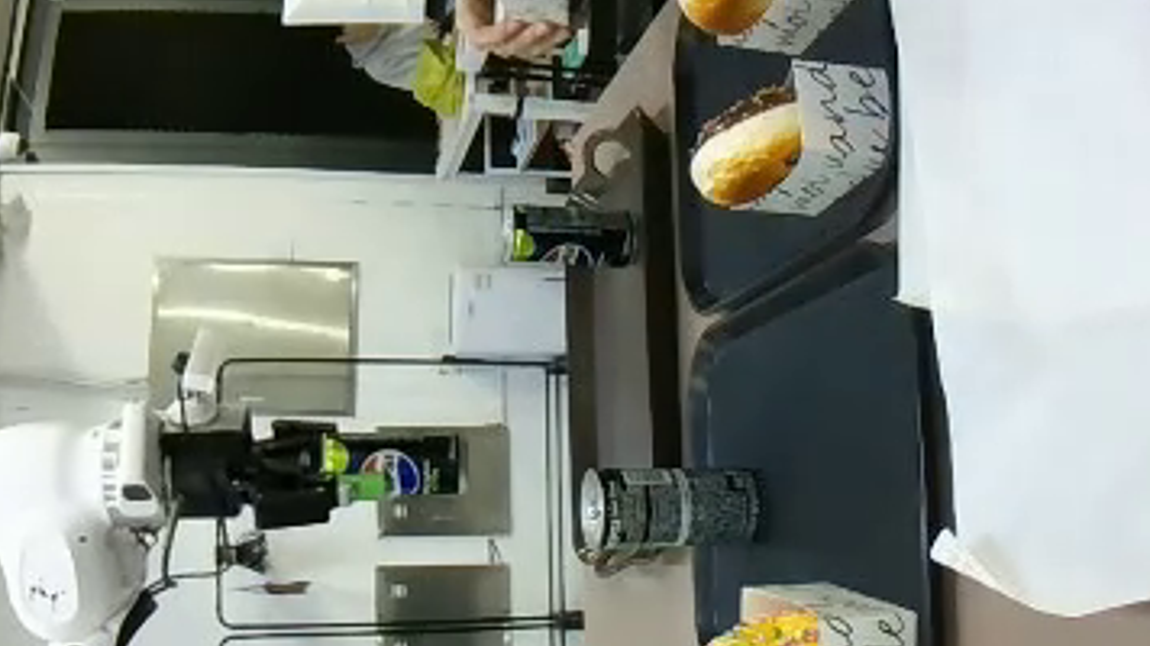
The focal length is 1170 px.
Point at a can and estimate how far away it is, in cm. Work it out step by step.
Location: (557, 237)
Endpoints: (504, 233), (633, 240)
Size in pixels = sqrt((633 - 504)^2 + (240 - 233)^2) = 129 px
True size: about 11.5 cm
Depth = focal length * true size / size in pixels = 1170 * 11.5 / 129 = 104.3 cm
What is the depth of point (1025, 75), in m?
0.447
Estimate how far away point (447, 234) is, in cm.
370.3
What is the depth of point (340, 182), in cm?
363.5
